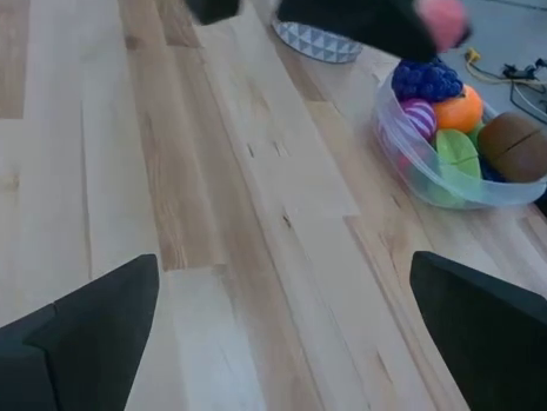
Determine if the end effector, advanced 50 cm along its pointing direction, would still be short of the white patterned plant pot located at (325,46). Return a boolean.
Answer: false
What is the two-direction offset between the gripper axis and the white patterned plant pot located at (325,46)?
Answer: 7.9 cm to the right, 6.9 cm up
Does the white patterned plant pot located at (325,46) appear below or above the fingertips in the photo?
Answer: above
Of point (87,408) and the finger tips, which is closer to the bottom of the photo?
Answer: point (87,408)
